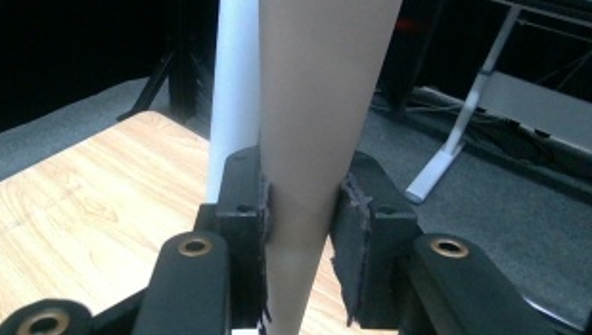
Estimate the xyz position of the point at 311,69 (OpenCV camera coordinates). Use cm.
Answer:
(0.2, -1.6, 7.0)

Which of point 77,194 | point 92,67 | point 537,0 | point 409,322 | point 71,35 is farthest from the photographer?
point 92,67

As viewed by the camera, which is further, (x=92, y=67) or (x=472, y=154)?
(x=472, y=154)

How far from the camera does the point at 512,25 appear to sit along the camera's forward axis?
4.699ft

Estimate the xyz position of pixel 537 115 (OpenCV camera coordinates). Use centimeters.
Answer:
(86.3, -18.7, 158.2)

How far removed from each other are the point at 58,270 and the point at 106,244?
5.6cm

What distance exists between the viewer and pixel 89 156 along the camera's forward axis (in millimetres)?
567

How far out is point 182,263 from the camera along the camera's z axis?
65mm

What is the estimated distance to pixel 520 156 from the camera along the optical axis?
6.271 ft

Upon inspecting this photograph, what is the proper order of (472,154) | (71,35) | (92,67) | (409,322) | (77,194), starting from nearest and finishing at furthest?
(409,322), (77,194), (71,35), (92,67), (472,154)

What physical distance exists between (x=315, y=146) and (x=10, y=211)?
523 mm

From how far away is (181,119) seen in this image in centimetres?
171.7

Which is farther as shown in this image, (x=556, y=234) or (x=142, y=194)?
(x=556, y=234)

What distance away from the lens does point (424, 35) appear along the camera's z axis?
71.07 inches

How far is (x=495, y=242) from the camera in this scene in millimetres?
1479

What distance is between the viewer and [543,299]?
1318mm

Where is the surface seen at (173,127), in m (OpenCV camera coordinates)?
(-0.198, -0.065, 0.653)

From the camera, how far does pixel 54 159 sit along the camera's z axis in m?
0.549

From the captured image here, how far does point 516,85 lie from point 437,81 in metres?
0.592

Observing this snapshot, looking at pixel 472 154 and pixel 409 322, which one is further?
pixel 472 154

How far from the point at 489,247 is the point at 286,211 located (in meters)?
1.528

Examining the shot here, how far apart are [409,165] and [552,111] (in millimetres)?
522

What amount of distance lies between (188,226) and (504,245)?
4.238 feet
